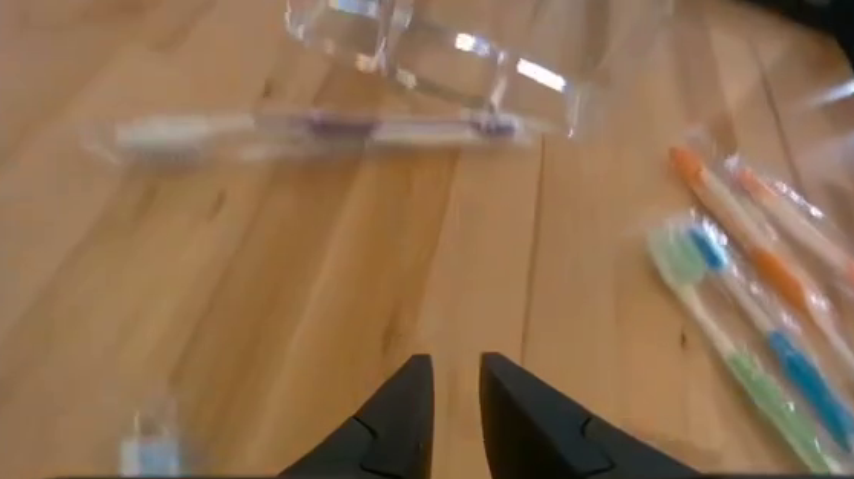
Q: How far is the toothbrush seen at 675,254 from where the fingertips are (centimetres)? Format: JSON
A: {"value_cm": 19.1}
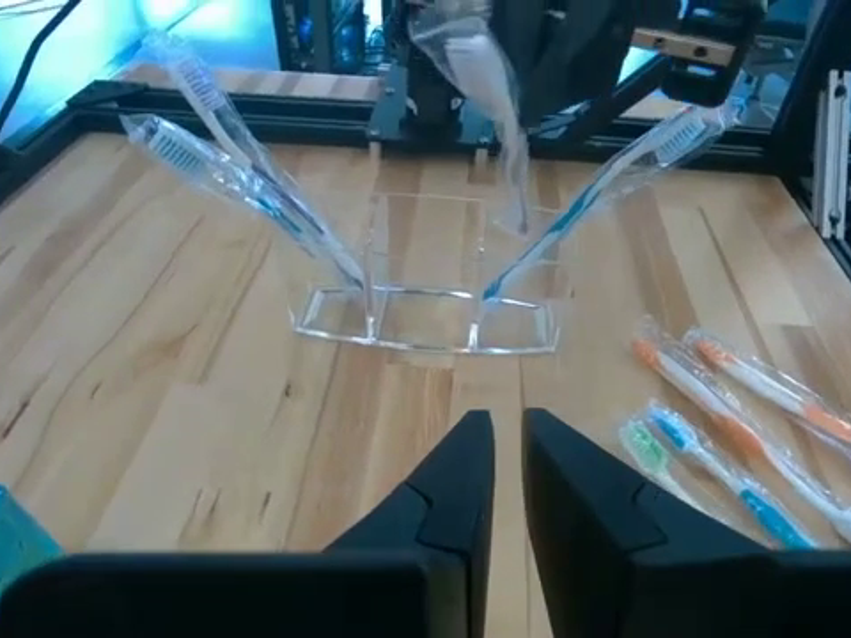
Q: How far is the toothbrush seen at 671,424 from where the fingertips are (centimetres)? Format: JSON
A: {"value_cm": 26.2}
